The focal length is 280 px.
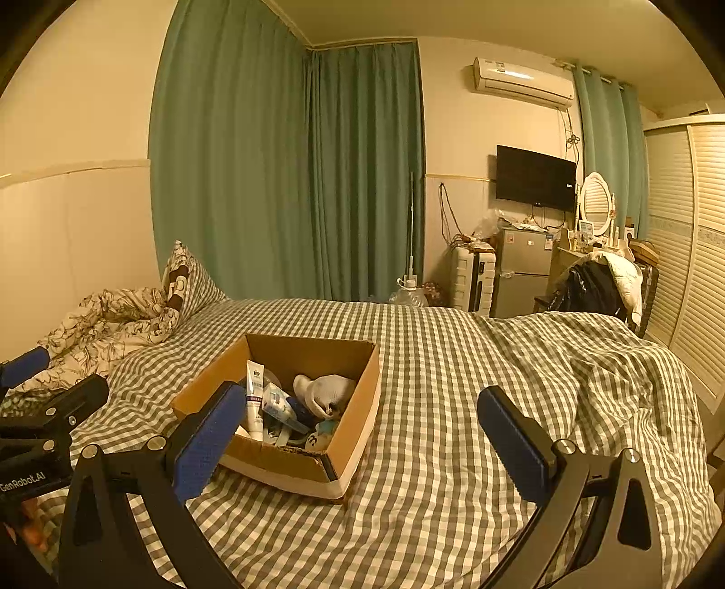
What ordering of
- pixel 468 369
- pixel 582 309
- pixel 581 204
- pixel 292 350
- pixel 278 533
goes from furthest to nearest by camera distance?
1. pixel 581 204
2. pixel 582 309
3. pixel 468 369
4. pixel 292 350
5. pixel 278 533

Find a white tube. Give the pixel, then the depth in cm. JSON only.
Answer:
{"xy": [254, 399], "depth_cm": 33.6}

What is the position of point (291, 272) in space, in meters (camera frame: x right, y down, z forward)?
(-0.502, -0.223, 1.943)

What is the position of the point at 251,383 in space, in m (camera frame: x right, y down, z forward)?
(-0.149, 0.108, 0.346)

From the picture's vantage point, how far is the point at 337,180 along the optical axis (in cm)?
215.9

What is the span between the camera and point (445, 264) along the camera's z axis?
7.133ft

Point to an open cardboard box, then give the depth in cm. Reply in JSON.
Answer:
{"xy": [357, 435], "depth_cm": 28.2}

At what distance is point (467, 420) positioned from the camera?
1.160 ft

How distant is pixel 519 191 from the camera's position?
5.923 ft

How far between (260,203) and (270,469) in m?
1.519

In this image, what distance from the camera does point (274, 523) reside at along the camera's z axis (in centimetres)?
22.8

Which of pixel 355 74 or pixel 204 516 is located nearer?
pixel 204 516

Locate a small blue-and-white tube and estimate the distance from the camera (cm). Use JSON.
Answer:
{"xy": [277, 403], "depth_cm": 33.5}

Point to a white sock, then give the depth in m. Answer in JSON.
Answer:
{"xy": [324, 389], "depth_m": 0.326}

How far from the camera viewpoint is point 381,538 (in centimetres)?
20.7

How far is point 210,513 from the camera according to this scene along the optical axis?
0.223 metres

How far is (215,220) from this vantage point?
1.114m

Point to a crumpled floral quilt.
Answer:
(108, 326)

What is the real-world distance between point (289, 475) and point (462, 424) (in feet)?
0.792

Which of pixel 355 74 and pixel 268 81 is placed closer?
pixel 268 81

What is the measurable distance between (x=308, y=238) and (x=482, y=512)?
2.251 m

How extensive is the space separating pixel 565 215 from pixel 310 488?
8.182 ft
